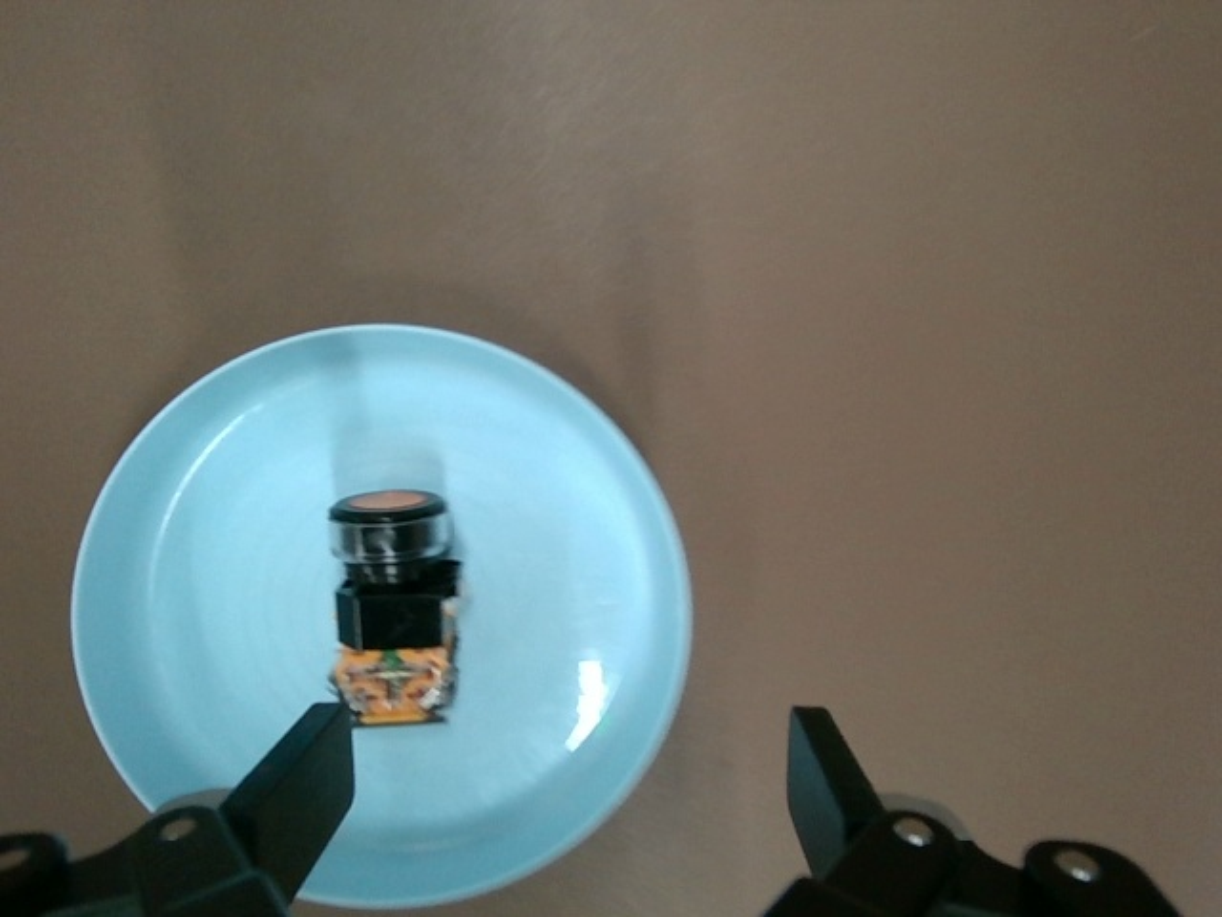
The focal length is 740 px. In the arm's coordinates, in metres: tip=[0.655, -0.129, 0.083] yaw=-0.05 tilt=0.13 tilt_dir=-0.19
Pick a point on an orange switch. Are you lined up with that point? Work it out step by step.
Orange switch: pixel (392, 608)
Spot straight below the gripper: (553, 624)
Error right in the image ≈ -0.049 m
Error up in the image ≈ 0.017 m
Image right, in the arm's axes = (cos(yaw), sin(yaw)) = (cos(-0.05), sin(-0.05)) = (0.999, -0.050)
Image up, in the arm's axes = (-sin(yaw), cos(yaw)) = (0.050, 0.999)
Move = error right × image right + error up × image up = -0.049 × (0.999, -0.050) + 0.017 × (0.050, 0.999) = (-0.048, 0.019) m
Goal = tip + move = (0.655, -0.129) + (-0.048, 0.019) = (0.607, -0.110) m
Distance to move = √((-0.048)² + 0.019²) = 0.052 m
Lined up (within 0.02 m)? 0.052 ≥ 0.02, so no
